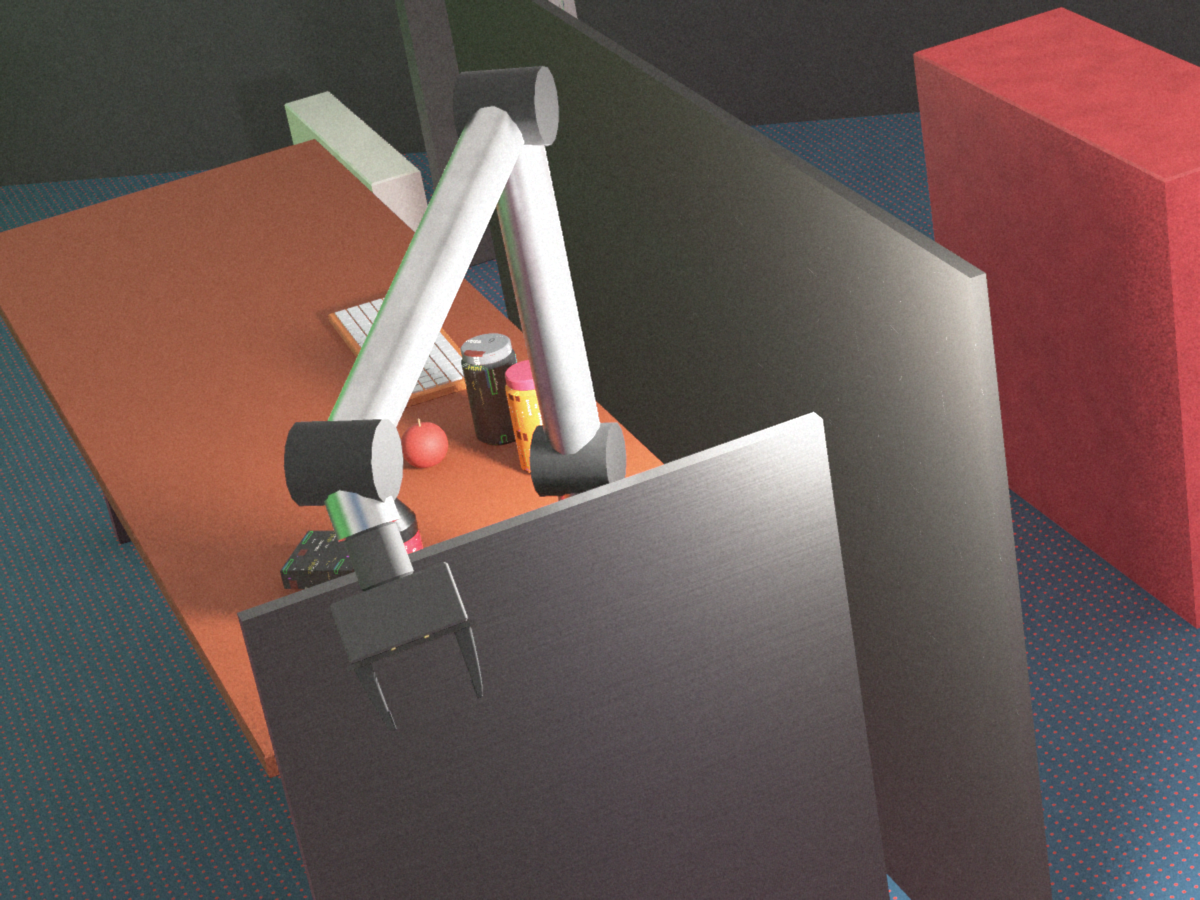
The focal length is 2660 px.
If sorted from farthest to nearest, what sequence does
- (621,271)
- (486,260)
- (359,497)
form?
(486,260)
(621,271)
(359,497)

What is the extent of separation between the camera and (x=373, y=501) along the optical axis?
2.55 metres

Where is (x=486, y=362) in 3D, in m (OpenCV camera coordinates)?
(-0.148, -0.114, 3.457)

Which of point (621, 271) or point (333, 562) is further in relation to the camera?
point (621, 271)

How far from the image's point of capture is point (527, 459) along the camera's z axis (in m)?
3.41

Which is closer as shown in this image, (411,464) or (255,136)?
(411,464)

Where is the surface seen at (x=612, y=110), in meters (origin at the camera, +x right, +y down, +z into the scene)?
(0.019, -0.516, 4.040)

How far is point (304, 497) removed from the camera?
256.7 centimetres

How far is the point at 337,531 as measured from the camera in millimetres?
2564

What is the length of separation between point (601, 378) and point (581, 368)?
1.58 m

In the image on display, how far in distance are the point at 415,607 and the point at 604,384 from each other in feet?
6.62

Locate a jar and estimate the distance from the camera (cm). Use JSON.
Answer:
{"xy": [489, 386], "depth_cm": 347.0}

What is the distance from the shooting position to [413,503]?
341.2 cm

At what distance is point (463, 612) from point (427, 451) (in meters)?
0.93

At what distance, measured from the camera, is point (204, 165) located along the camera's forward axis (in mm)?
7181

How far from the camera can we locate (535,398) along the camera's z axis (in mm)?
3363

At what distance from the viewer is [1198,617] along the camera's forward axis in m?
4.42

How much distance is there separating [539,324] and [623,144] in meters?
1.17
